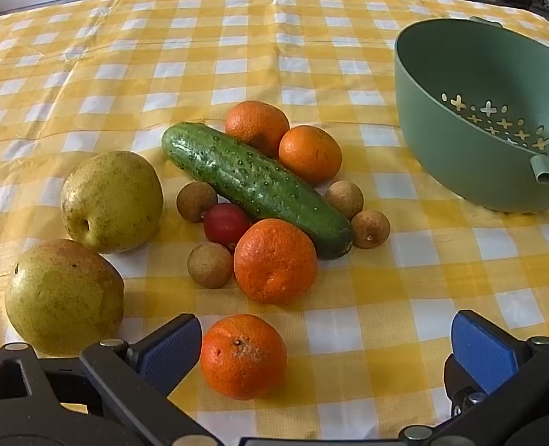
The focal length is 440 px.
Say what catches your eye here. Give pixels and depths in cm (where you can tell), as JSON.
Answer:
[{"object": "cucumber", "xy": [256, 188], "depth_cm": 26.3}, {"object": "orange", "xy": [243, 356], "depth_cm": 19.4}, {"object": "green bowl", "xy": [506, 128]}]

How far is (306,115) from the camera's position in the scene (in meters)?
0.357

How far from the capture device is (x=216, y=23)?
47.1cm

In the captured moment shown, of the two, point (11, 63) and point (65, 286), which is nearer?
point (65, 286)

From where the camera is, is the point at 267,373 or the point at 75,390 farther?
the point at 267,373

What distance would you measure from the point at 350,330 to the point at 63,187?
0.613 ft

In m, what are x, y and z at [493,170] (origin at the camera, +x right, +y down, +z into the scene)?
(0.132, -0.032, 0.240)

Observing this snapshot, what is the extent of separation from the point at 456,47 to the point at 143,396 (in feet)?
1.225

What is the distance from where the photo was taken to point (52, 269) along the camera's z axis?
0.194m

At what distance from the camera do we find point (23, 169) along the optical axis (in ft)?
1.034

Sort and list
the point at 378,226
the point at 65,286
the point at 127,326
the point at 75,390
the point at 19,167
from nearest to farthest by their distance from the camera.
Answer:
the point at 75,390, the point at 65,286, the point at 127,326, the point at 378,226, the point at 19,167

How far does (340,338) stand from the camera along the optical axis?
0.769ft

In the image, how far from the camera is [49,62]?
424mm

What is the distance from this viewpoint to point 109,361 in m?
0.090

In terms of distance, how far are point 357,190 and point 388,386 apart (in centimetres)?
12.4

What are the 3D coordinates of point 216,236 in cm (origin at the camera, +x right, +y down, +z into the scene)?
(-3.5, 0.8, 26.0)

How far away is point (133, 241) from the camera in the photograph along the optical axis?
24.5cm

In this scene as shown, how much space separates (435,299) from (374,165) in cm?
11.7
